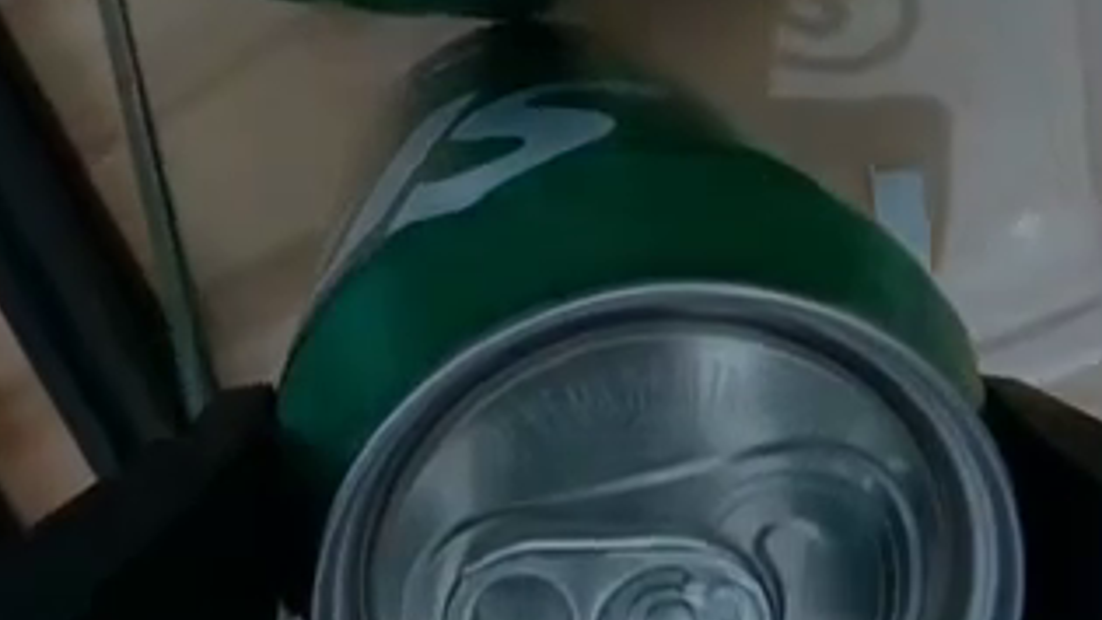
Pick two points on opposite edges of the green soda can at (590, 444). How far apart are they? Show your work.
Real span ≈ 5.3 cm
Endpoints: (292, 444), (991, 444)
Span in pixels = 991 − 292 = 699 px
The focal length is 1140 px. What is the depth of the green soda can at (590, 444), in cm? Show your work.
Depth = focal length × real span / span in pixels = 1140 × 5.3 / 699 = 8.6 cm
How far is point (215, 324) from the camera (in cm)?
23.2
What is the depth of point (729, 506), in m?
0.085
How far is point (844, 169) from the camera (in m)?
0.208
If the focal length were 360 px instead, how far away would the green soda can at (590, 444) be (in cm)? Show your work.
Depth = focal length × real span / span in pixels = 360 × 5.3 / 699 = 2.7 cm
